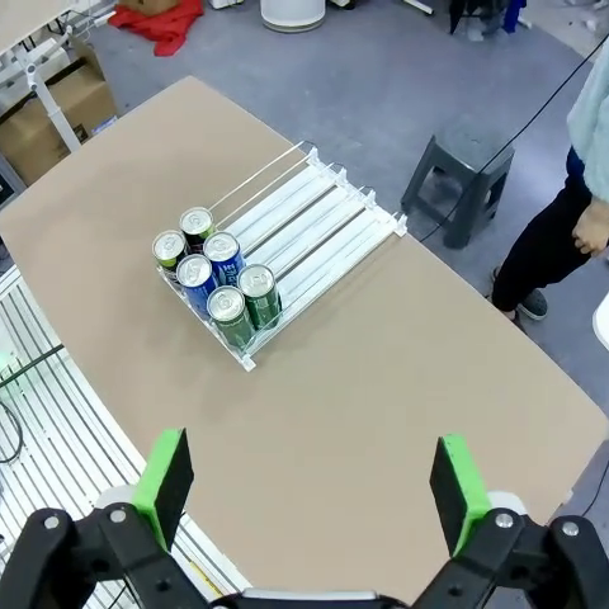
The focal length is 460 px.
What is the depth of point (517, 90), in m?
2.217
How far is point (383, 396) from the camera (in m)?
0.692
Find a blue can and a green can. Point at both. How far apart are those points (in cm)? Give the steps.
Blue can: pixel (221, 248), depth ≈ 63.9 cm
Green can: pixel (255, 279), depth ≈ 62.0 cm
Gap across the image ≈ 7.0 cm
Depth gap = 63.9 − 62.0 = 1.9 cm
Straight-line distance = √(gap across the image² + depth gap²) = √(7.0² + 1.9²) = 7.3 cm
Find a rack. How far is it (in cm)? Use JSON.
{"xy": [308, 225], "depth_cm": 81.0}
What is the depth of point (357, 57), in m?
2.291
